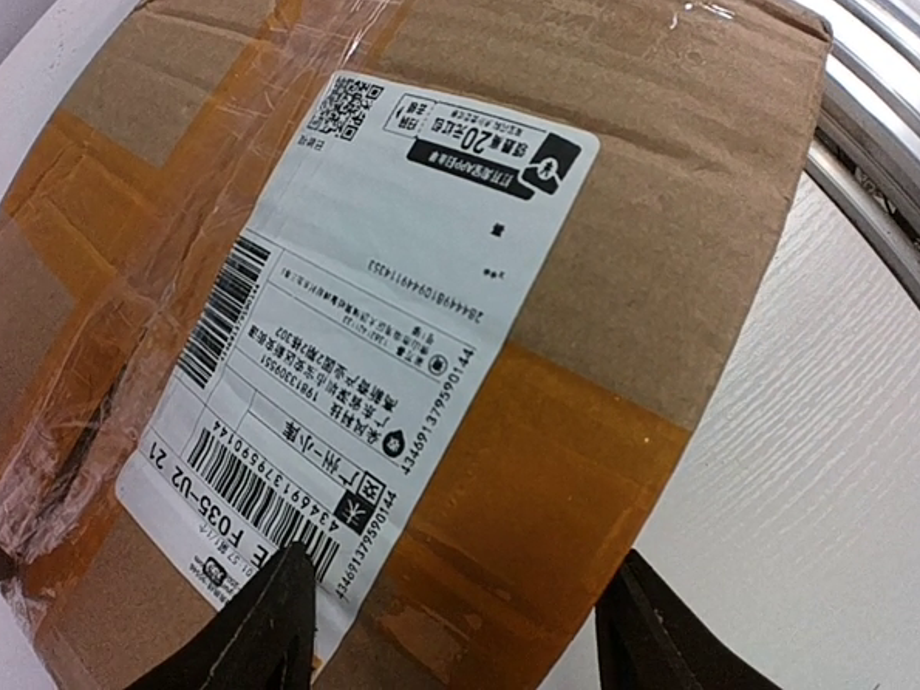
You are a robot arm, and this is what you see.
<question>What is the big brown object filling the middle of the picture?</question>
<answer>A cardboard box</answer>
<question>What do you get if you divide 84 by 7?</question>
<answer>Dividing 84 by 7 gives 12.</answer>
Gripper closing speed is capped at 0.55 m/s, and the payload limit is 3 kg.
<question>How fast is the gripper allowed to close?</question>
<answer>It may close at up to 0.55 m/s.</answer>
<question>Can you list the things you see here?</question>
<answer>I can see a taped cardboard box with a white shipping label, two black gripper fingers, some metal railing and a pale surface.</answer>
<question>how far forward along the tool axis is the point at (x=892, y=119) relative to the finger tips</question>
<answer>About 9.3 cm.</answer>
<question>Along the approach vector, what's the offset from the TCP to the label at (x=384, y=336)?</question>
<answer>About 2.4 cm.</answer>
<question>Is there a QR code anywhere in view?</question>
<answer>Yes, there is</answer>
